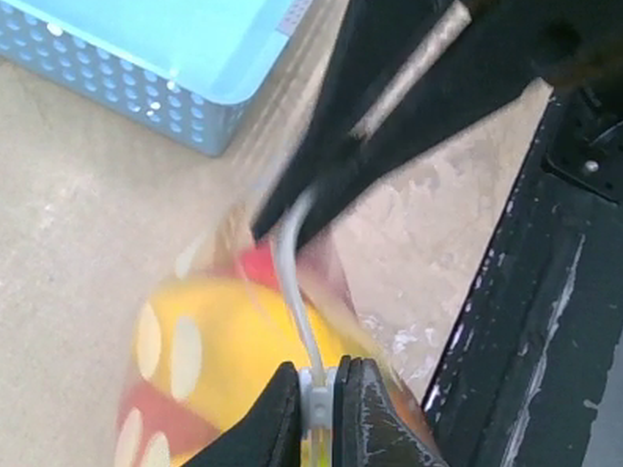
Compare the depth of the spot at <589, 183> and the spot at <115, 354>. Which is farther? Format: JSON
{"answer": "spot at <589, 183>"}
Work out how far the spot at <483, 63> is from the camera's viewpoint. I need it in m. Format: JSON
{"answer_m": 0.117}
Give me the range from the camera to the spot at <43, 178>. I need it in m. Format: JSON
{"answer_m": 0.441}
what depth is the spot at <266, 104> at
I need it in m. Format: JSON
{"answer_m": 0.493}
Where along the depth axis is the spot at <512, 150>, counting from the camera, in m? Format: JSON
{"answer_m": 0.520}
